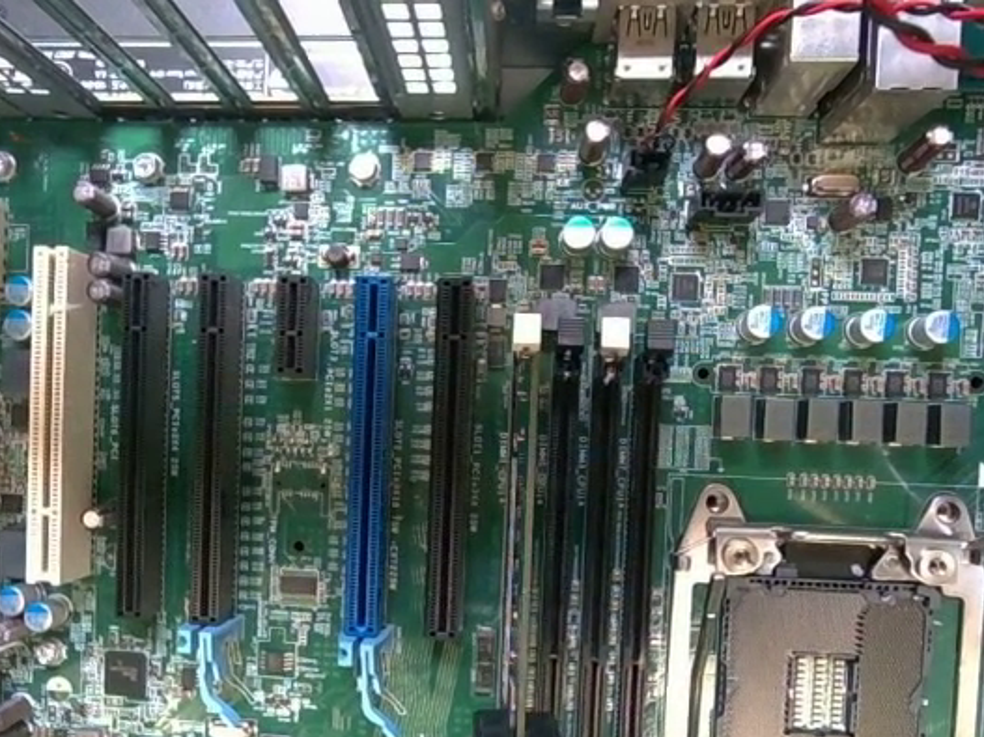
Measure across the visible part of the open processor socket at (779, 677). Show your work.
True span ≈ 7.6 cm
Opposite edges: (670, 671), (977, 688)
Span in the image = √((977 - 670)² + (688 - 671)²) = 307 px
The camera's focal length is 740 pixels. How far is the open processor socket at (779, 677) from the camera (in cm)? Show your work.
Distance from the camera = focal length · true span / span in the image = 740 · 7.6 / 307 = 18.3 cm
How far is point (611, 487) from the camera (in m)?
0.19
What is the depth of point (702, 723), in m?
0.19
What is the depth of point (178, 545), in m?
0.20
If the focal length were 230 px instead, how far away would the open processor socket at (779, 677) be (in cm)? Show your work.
Distance from the camera = focal length · true span / span in the image = 230 · 7.6 / 307 = 5.7 cm
